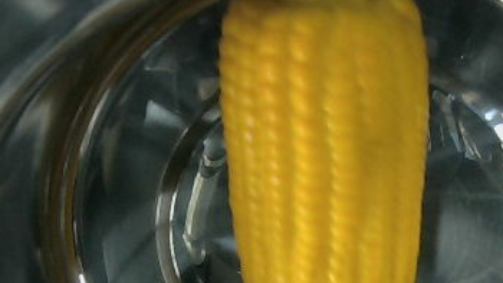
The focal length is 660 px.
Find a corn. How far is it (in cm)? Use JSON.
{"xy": [322, 59], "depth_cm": 15.3}
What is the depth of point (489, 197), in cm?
22.8
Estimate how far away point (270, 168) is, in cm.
16.2
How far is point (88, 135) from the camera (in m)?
0.199
